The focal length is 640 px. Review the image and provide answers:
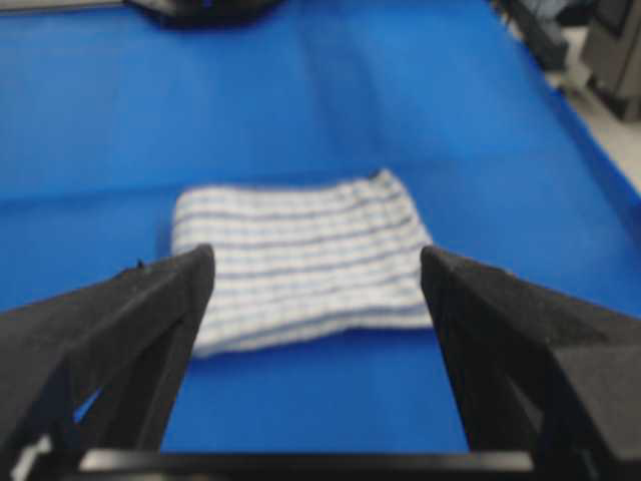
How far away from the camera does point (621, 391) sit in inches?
3.44

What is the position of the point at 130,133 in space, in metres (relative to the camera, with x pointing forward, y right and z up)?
(0.549, -0.154, 0.089)

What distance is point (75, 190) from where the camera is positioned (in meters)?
0.49

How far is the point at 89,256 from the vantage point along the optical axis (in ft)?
1.46

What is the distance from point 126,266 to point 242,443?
158 millimetres

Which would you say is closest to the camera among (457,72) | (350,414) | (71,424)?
(71,424)

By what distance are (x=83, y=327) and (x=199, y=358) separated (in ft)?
0.96

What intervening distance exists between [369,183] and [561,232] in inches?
5.71

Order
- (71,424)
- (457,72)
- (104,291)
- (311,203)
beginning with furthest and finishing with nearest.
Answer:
(457,72) → (311,203) → (104,291) → (71,424)

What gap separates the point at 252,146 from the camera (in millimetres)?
537

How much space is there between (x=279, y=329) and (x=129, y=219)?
0.16m

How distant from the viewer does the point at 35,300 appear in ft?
1.37

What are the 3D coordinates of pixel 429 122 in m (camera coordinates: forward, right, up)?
(0.561, 0.105, 0.100)

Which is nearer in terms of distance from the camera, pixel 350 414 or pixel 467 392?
pixel 467 392

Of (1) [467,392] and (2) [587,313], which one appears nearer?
(2) [587,313]

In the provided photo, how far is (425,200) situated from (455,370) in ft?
1.18

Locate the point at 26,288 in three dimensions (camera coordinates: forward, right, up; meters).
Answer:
(0.425, -0.189, -0.034)

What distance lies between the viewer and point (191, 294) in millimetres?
147

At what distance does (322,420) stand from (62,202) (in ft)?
0.87

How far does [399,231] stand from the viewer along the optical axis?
0.45 meters

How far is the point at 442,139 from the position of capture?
54.4 cm

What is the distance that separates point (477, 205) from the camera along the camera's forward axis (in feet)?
1.59

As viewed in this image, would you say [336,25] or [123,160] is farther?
[336,25]
